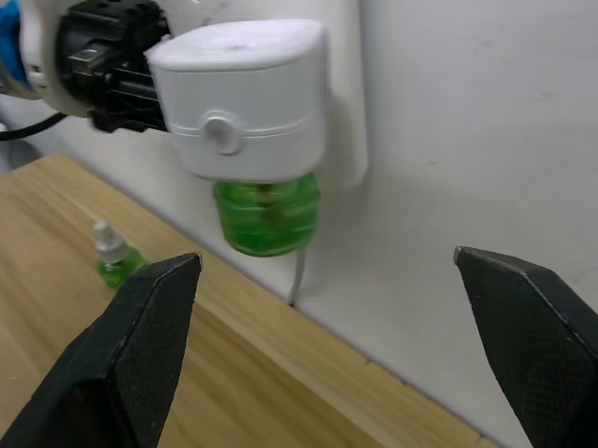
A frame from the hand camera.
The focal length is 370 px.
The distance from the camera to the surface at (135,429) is 6.2 centimeters.
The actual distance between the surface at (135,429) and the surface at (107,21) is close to 18.4 centimeters.
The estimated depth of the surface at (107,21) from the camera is 17.3 centimeters.
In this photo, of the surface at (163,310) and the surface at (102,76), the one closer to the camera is the surface at (163,310).
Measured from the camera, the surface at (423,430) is 31.2 centimeters away.
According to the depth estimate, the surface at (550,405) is 6.6 centimeters from the camera.
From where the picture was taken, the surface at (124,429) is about 6.1 centimeters away.
